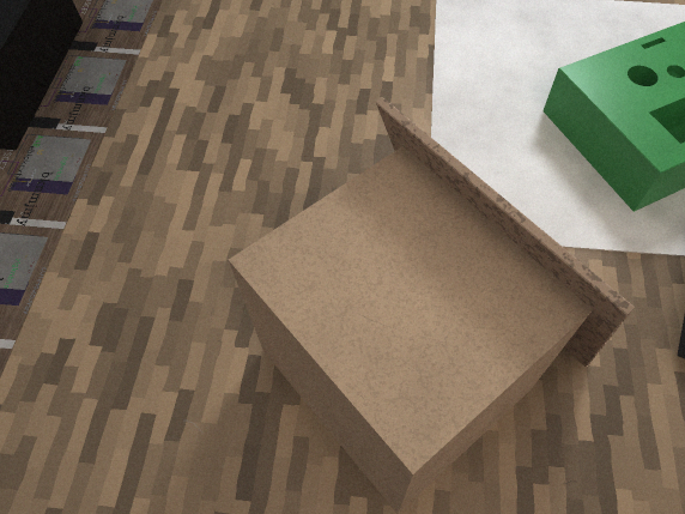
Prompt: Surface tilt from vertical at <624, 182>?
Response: 0°

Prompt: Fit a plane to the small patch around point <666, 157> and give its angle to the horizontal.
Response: 0°

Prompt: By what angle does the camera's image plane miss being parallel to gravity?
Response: 58°

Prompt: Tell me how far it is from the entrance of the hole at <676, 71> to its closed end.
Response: 0.2 inches

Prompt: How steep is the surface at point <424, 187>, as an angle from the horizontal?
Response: 0°

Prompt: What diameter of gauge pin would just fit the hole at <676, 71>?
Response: 0.5 inches

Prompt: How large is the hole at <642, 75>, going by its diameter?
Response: 0.8 inches

